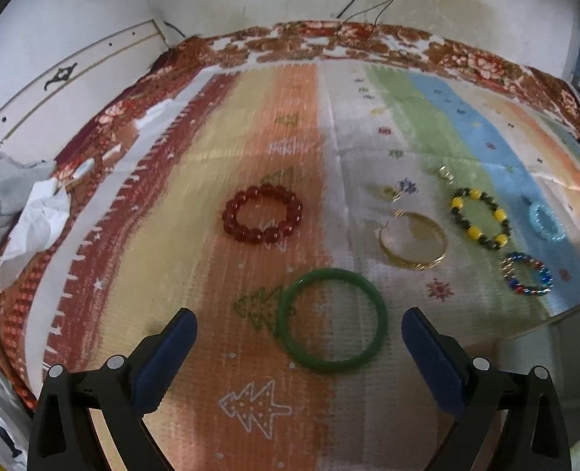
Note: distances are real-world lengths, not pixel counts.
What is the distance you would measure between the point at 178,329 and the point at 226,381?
0.070m

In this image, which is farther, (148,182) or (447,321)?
(148,182)

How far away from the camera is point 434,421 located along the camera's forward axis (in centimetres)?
10.9

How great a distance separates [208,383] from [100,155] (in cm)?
43.2

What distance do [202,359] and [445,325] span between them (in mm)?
173

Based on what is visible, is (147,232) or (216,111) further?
(216,111)

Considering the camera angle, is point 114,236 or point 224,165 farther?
point 224,165

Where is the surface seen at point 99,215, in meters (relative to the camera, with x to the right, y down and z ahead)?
(-0.238, -0.026, 0.246)

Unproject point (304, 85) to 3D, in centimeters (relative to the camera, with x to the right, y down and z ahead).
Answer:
(2.5, -29.7, 43.2)

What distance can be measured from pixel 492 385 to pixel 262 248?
180 mm

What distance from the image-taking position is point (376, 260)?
0.622 feet

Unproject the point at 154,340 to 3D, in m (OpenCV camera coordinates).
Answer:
(-0.050, 0.038, 0.077)

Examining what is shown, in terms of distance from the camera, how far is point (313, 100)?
0.380 m

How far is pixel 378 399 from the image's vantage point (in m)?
0.125

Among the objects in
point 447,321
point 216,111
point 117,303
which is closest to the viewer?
point 447,321

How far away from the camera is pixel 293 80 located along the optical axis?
0.454 metres

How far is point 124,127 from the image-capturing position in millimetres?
403

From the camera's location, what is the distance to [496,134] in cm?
31.4

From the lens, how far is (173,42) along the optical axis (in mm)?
794

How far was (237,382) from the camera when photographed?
0.135 meters

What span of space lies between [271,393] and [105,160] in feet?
1.403

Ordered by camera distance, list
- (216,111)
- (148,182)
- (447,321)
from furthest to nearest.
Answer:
(216,111)
(148,182)
(447,321)

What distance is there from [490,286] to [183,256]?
26.9 centimetres
